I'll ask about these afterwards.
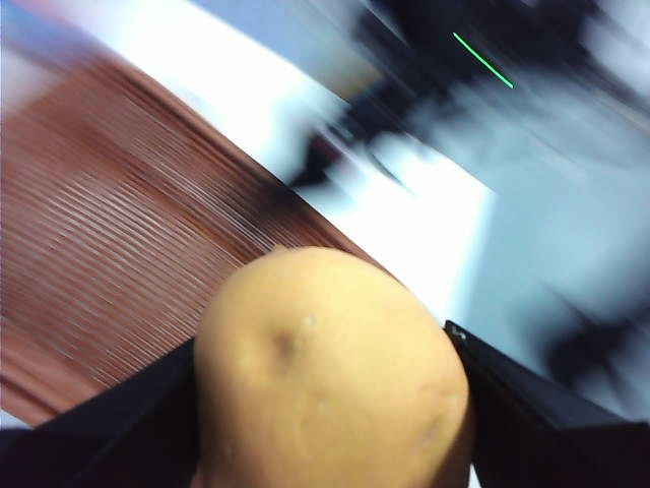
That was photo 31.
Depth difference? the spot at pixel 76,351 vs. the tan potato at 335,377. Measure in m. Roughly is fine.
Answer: 0.24 meters
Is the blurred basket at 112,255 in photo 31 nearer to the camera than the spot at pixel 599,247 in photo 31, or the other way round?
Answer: the blurred basket at 112,255 in photo 31
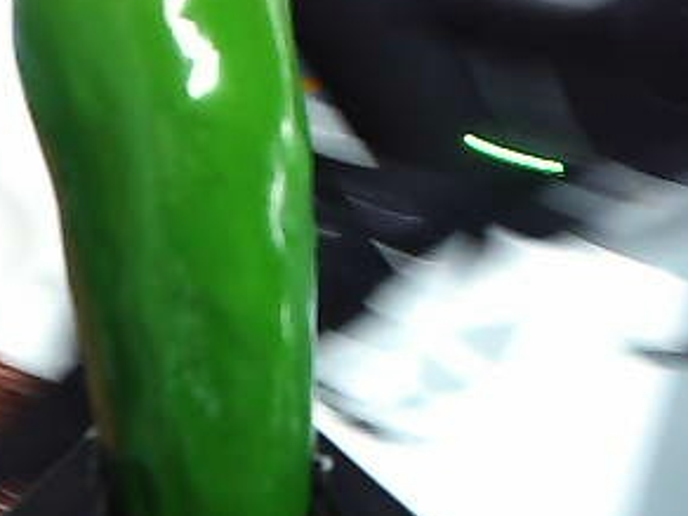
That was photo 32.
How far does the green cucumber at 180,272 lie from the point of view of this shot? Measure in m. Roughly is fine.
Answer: 0.10 meters
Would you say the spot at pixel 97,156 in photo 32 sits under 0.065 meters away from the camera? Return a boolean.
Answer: false
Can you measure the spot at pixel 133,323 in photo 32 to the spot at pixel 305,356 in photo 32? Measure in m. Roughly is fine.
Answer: 0.02 meters
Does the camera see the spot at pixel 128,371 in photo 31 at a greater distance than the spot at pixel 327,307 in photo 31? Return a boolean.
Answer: true
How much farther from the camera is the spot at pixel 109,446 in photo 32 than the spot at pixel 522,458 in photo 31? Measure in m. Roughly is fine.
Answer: 0.02 meters
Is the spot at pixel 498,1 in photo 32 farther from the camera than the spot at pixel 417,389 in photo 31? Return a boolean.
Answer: true
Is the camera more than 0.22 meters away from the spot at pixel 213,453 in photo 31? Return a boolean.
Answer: false
